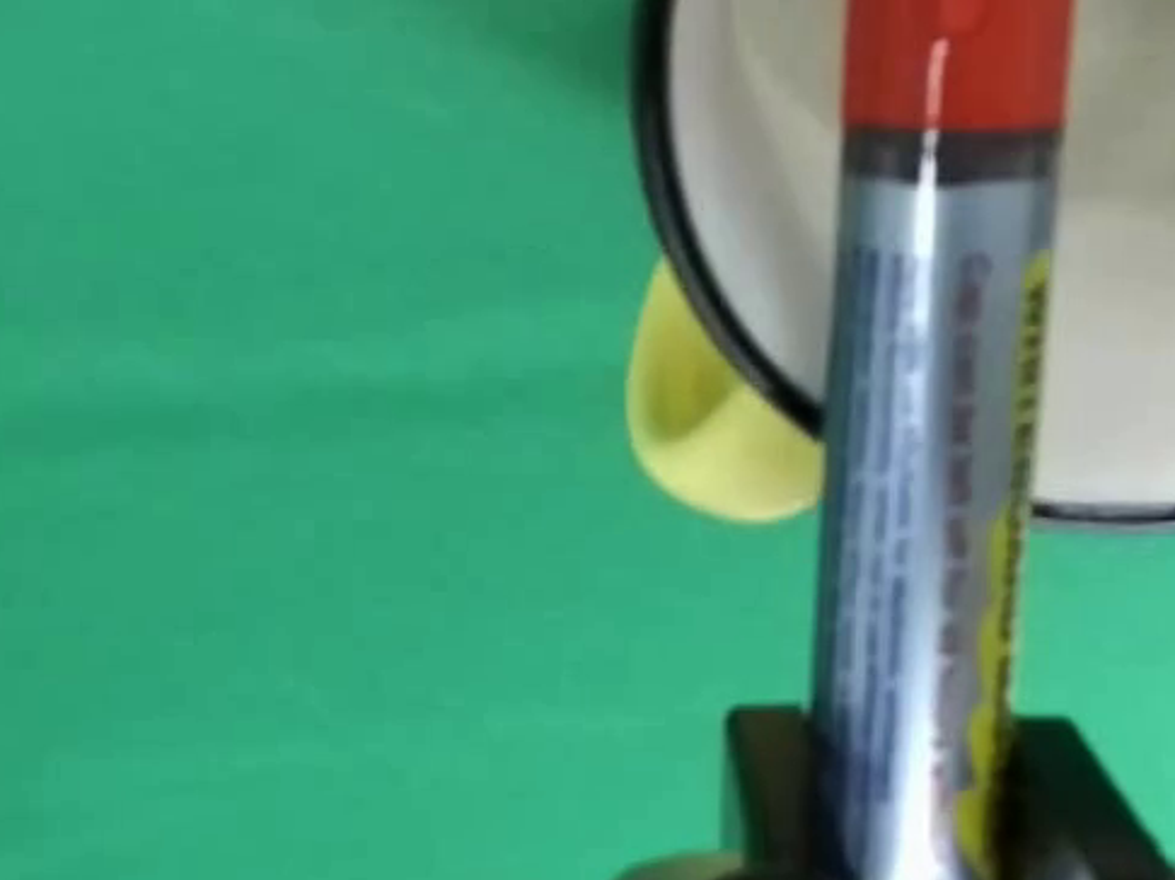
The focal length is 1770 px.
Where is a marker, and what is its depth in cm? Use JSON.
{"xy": [936, 402], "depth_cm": 14.0}
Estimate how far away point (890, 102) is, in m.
0.13
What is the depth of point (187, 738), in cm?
34.6
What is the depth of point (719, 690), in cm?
35.2
